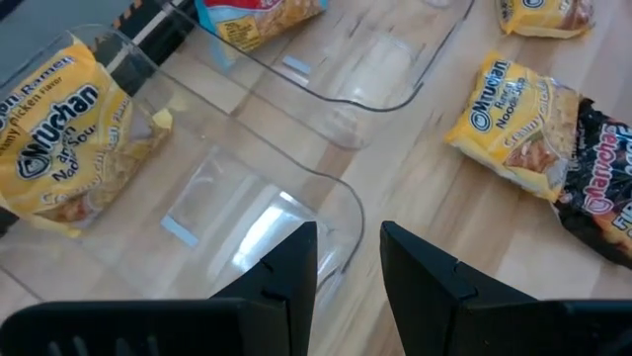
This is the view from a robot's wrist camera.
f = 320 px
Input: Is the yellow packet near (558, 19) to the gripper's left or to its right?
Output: right
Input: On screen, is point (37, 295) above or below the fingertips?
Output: below
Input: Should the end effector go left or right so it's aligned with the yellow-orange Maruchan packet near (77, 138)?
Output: left
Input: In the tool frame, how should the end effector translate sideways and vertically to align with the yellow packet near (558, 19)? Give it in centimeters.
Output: right: 25.8 cm, then up: 10.5 cm
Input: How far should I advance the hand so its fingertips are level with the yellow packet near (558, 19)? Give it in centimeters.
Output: around 30.0 cm
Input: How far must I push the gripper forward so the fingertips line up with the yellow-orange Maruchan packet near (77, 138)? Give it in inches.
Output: around 5.1 in
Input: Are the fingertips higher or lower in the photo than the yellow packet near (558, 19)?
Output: lower
